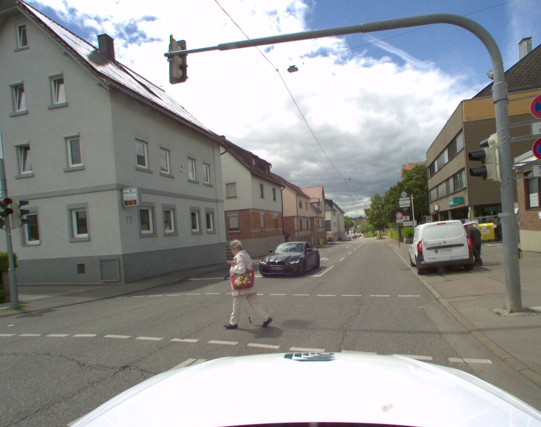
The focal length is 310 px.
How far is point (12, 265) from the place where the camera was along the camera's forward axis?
35.3 ft

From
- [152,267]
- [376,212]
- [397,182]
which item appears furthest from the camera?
[376,212]

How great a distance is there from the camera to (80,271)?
1473 centimetres

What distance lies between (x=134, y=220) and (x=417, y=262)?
1221 centimetres

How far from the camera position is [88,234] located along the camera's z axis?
47.4 ft

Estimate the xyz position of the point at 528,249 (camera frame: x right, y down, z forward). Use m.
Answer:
(12.42, 1.68, 13.38)

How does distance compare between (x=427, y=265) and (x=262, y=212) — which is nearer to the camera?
(x=427, y=265)

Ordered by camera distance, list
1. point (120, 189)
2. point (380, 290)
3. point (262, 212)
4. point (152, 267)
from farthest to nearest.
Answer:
point (262, 212), point (152, 267), point (120, 189), point (380, 290)

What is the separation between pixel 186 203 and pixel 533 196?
58.7 feet

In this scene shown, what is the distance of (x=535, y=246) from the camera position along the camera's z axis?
1276 cm

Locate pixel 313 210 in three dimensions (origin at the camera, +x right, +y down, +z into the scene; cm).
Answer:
(795, -52, 5476)

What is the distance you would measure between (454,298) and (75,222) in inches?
610

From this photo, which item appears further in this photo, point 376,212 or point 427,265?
point 376,212

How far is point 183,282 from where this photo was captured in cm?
1342

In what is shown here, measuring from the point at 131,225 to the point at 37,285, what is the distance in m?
5.33

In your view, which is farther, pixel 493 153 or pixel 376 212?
pixel 376 212

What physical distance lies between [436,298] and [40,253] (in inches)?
659

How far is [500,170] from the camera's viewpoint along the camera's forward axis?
16.2 feet

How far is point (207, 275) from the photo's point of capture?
51.6 feet

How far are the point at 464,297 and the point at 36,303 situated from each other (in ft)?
39.9

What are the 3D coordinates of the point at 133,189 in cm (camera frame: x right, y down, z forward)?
(-575, -94, 1403)

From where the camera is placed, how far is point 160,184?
658 inches

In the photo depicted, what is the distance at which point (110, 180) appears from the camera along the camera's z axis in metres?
14.2
